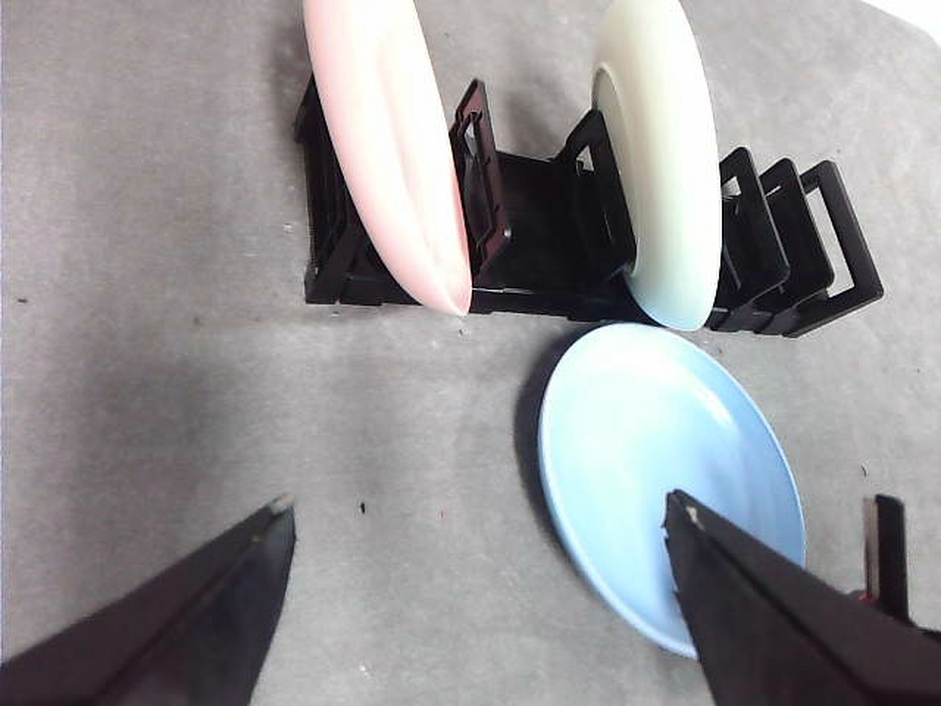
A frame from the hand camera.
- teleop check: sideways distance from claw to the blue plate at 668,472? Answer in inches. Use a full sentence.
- In the left-right direction, the blue plate at 668,472 is displaced from the claw by 4.6 inches to the right.
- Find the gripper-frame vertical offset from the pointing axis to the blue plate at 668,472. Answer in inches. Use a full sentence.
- For the arm to point straight at the blue plate at 668,472, its up/down shift in gripper coordinates is 5.9 inches down.
